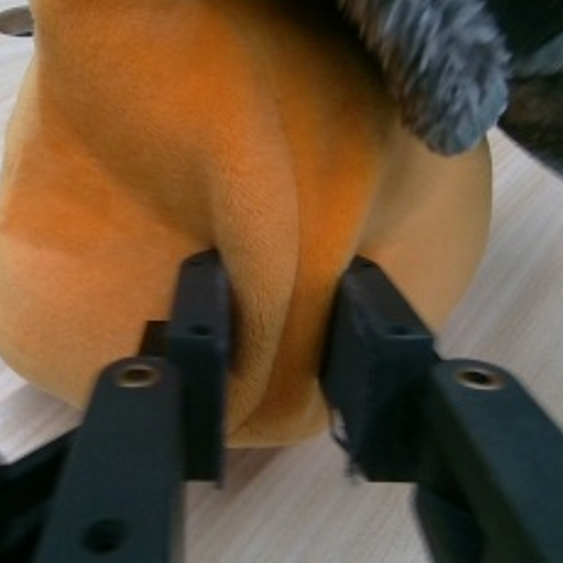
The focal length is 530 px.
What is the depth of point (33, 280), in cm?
11.2
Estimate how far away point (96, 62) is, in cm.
10.6
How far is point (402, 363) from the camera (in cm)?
7.6
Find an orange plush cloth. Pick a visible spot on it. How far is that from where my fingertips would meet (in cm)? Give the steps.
Where the fingertips would meet: at (275, 304), depth: about 11.4 cm
Orange plush cloth: at (206, 135), depth: about 10.3 cm
Ahead = object depth - fingertip depth = 10.3 - 11.4 = -1.1 cm
Right of the fingertips: about -1.4 cm
Down from the fingertips: about -3.3 cm
Distance = sqrt(ahead^2 + right^2 + down^2) = sqrt((-1.1)^2 + (-1.4)^2 + (-3.3)^2) = 3.7 cm
